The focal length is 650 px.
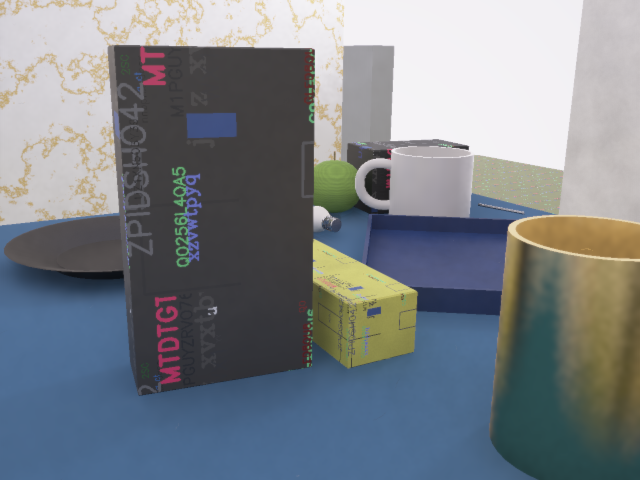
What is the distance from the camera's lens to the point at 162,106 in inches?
11.83

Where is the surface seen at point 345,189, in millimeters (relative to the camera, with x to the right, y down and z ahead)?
(27, -54, 698)

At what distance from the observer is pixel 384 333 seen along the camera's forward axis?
372 millimetres

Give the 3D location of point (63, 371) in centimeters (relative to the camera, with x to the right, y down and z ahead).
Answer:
(-14.1, 7.2, 35.8)

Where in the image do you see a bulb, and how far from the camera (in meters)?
(324, 221), 0.626 meters

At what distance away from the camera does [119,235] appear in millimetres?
603

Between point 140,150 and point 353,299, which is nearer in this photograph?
point 140,150

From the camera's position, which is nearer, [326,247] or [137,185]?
[137,185]

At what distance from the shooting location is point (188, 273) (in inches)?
12.83

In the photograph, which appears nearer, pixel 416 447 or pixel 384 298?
pixel 416 447

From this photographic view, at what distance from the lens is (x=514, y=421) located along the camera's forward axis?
277 millimetres

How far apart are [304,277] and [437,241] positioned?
28.6 cm

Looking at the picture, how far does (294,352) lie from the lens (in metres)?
0.360

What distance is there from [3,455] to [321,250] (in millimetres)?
234

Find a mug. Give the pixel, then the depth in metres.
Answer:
(569,349), 0.252 metres

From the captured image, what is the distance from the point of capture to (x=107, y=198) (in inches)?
36.71

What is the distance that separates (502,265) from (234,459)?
329mm

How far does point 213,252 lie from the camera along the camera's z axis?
328 millimetres

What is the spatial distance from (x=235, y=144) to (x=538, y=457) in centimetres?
19.5
